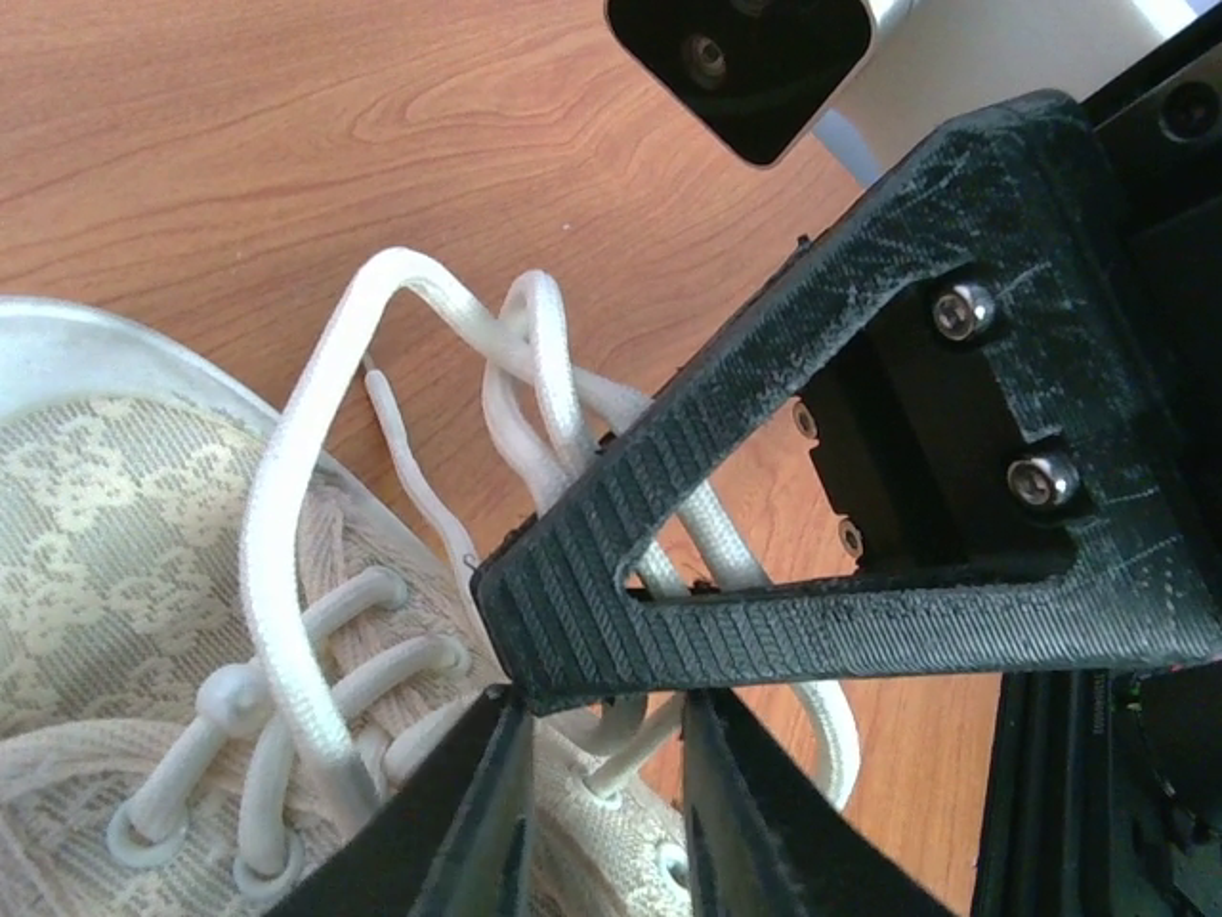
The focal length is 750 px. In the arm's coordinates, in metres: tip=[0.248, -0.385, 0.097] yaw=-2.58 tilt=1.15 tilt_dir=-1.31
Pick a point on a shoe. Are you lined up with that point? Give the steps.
Shoe: pixel (115, 497)
Where the gripper would land if lowered straight down: (609, 731)
Gap right in the picture ≈ -0.066 m
Gap up in the picture ≈ 0.038 m
Picture right, in the arm's axes = (cos(yaw), sin(yaw)) = (cos(-2.58), sin(-2.58)) = (-0.846, -0.533)
Picture up, in the arm's axes = (-sin(yaw), cos(yaw)) = (0.533, -0.846)
Move = gap right × picture right + gap up × picture up = -0.066 × (-0.846, -0.533) + 0.038 × (0.533, -0.846) = (0.076, 0.003) m
Goal = tip + move = (0.248, -0.385) + (0.076, 0.003) = (0.324, -0.382) m
Length of the move = √(0.076² + 0.003²) = 0.076 m
Lined up (within 0.02 m)? 0.076 ≥ 0.02, so no
